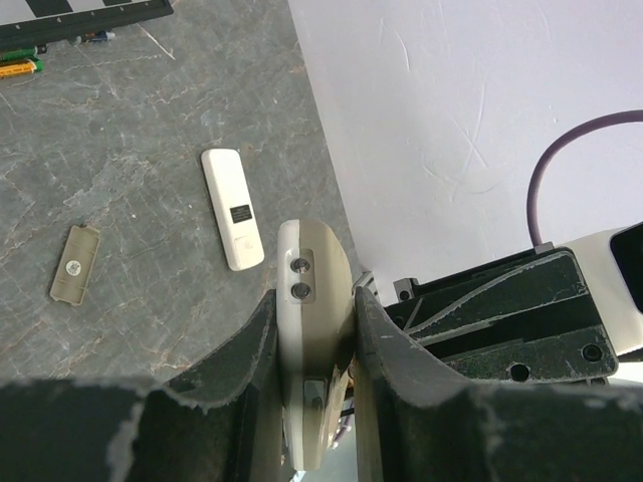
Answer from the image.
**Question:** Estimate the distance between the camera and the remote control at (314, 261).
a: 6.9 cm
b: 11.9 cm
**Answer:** b

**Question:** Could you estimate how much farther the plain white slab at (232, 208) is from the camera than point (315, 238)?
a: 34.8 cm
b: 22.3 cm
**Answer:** a

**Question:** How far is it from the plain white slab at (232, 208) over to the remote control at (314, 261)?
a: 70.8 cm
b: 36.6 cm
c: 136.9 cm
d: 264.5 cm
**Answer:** b

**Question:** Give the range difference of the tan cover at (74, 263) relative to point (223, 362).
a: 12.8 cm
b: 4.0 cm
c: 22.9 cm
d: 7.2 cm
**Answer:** c

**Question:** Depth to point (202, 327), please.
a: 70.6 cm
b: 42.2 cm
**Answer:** b

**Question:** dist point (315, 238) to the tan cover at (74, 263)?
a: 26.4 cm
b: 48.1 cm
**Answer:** a

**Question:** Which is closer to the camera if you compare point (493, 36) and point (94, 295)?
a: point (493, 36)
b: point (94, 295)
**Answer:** b

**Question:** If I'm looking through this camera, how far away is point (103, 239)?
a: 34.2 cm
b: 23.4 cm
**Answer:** a

